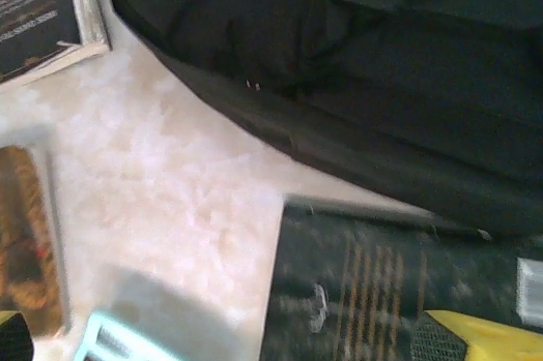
For a straight-on approach to the black bag fabric at <382, 54>, shift the end effector 10.2 cm to the right and 3.2 cm up.
Compared with the jaws, the black book at <358, 272> is off to the right.
